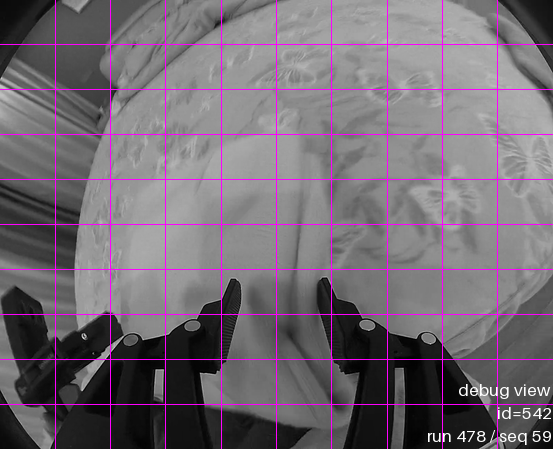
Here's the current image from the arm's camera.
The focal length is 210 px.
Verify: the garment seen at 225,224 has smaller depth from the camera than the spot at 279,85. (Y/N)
Y
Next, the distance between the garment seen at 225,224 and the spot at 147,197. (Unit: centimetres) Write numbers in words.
fifteen centimetres
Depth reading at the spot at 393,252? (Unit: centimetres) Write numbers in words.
seventeen centimetres
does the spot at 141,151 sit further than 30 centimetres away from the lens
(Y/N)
Y
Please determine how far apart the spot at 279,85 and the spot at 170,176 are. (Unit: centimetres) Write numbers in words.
twenty-one centimetres
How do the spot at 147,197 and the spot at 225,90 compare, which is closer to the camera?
the spot at 147,197
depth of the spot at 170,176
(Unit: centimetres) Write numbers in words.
twenty-three centimetres
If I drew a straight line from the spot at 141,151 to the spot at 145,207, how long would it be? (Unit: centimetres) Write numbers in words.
twenty-nine centimetres
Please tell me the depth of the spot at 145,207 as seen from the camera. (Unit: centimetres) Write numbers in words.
twenty-four centimetres
